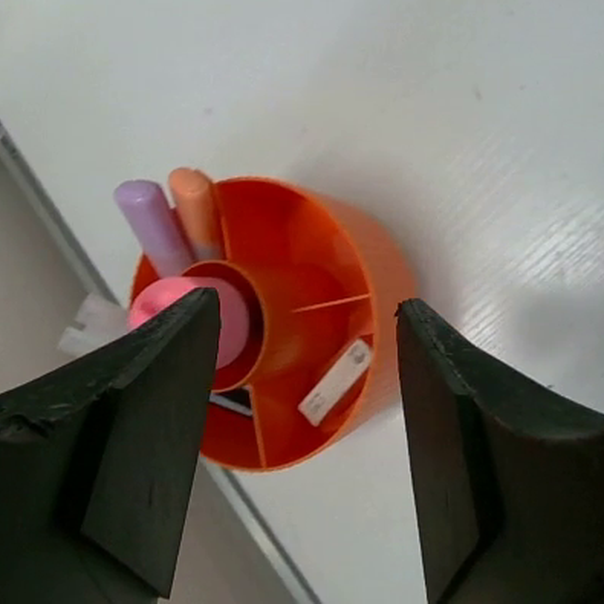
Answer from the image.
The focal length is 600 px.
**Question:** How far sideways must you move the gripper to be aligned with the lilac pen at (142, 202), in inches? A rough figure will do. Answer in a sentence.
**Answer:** Measured left/right from the fingertips, the lilac pen at (142, 202) sits 3 in to the left.

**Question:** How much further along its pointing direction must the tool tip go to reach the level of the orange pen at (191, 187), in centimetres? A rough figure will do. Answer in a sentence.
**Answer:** The orange pen at (191, 187) lies ahead of the gripper tips, along the gripper axis, by 12 cm.

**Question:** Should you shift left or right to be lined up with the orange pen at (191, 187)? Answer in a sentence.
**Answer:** To reach the orange pen at (191, 187), the hand has to go left.

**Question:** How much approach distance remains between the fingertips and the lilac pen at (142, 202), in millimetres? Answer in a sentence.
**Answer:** Along the gripper's pointing direction, the lilac pen at (142, 202) lies ahead of the fingertips by 115 mm.

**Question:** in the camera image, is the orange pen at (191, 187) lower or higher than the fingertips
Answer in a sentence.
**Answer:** In the camera image, the orange pen at (191, 187) appears higher than the fingertips.

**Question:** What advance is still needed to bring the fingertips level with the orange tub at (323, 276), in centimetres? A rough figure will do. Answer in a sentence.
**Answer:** Along the tool axis, the orange tub at (323, 276) sits beyond the tool tip by 13 cm.

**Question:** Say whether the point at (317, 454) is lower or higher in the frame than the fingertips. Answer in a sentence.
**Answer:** The point at (317, 454) is lower in the frame.

